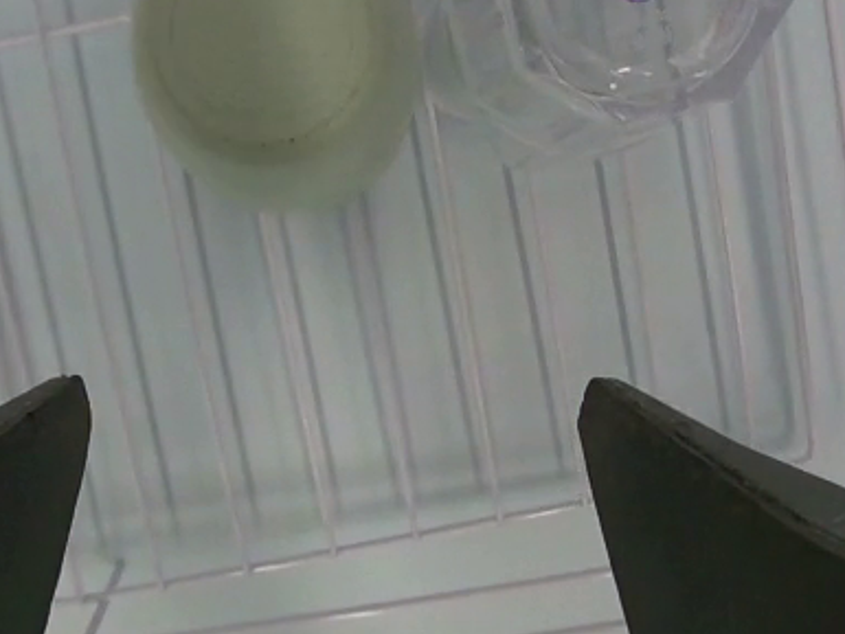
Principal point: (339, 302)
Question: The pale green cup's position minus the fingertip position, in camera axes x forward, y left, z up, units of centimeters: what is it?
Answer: (2.2, 1.1, 6.3)

